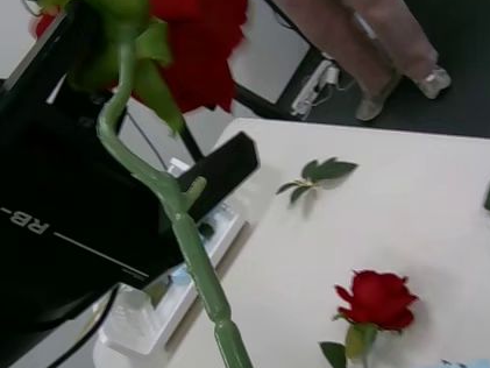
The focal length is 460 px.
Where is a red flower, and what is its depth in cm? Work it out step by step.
Location: (384, 302)
Opposite edges: (338, 294), (409, 305)
Size in pixels = √((409 − 338)² + (305 − 294)²) = 72 px
Physical size ≈ 8.0 cm
Distance from the camera = focal length × physical size / size in pixels = 460 × 8.0 / 72 = 51.1 cm
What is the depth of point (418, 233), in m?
0.577
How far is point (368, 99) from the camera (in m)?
2.016
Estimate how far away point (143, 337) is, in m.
0.944
